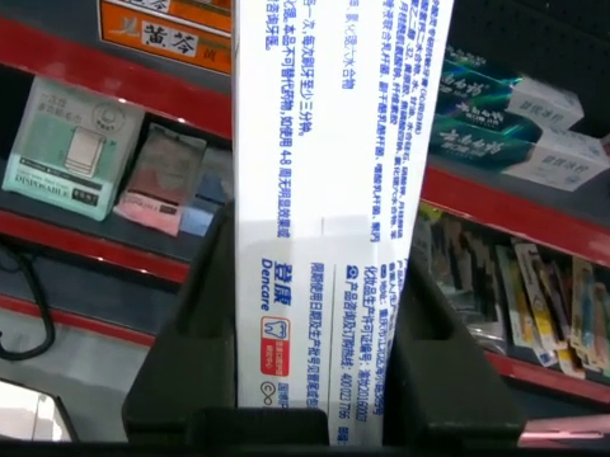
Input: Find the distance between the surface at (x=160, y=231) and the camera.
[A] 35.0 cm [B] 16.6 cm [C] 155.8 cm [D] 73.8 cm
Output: D
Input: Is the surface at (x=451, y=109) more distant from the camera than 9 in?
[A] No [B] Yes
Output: B
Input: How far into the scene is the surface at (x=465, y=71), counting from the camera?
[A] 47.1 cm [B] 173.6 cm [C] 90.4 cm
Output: A
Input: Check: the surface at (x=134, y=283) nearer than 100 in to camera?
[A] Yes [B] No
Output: A
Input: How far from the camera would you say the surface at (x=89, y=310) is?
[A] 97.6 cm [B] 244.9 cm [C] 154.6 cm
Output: A
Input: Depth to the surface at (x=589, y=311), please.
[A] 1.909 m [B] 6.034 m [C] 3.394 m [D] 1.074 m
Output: D
